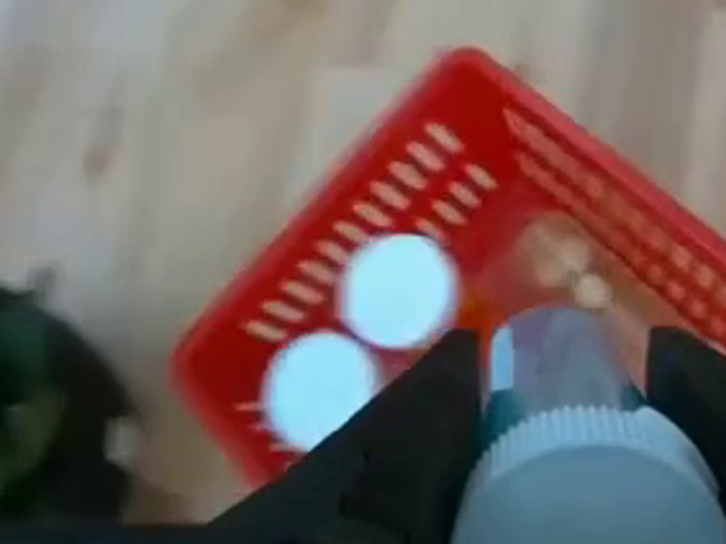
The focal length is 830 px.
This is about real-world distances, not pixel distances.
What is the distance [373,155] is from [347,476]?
0.147m

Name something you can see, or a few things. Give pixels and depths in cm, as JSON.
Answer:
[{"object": "pale cap", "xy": [588, 529], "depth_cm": 7.0}, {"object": "pill bottle", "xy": [565, 370], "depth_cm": 8.6}]

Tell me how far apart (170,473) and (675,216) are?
0.176 metres

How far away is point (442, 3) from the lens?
0.289 m

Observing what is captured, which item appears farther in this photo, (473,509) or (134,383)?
(134,383)

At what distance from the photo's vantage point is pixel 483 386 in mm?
91

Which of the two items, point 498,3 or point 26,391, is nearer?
point 26,391

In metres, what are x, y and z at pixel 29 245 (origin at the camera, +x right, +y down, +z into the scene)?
(-0.117, -0.010, 0.320)

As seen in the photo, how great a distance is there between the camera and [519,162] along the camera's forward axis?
0.235m

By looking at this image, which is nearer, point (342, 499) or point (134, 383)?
point (342, 499)

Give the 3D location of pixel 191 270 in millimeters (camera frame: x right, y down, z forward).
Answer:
(-55, -1, 288)

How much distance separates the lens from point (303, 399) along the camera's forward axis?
7.40 inches

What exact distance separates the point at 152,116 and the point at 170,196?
0.034m

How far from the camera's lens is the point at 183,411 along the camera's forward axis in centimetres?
27.6

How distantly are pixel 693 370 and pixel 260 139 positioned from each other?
0.227m

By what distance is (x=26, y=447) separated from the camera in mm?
209

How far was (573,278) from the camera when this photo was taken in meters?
0.232

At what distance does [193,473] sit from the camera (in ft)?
0.882
